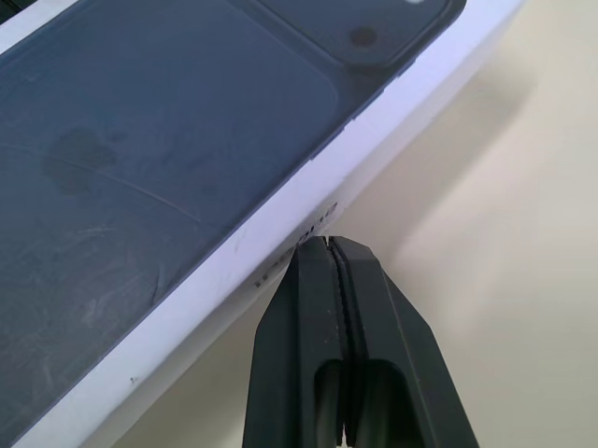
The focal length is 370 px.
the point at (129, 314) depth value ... 7.7cm
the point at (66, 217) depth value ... 8.4cm
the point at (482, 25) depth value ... 8.9cm
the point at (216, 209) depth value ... 8.3cm
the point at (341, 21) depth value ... 9.4cm
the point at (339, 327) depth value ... 6.4cm
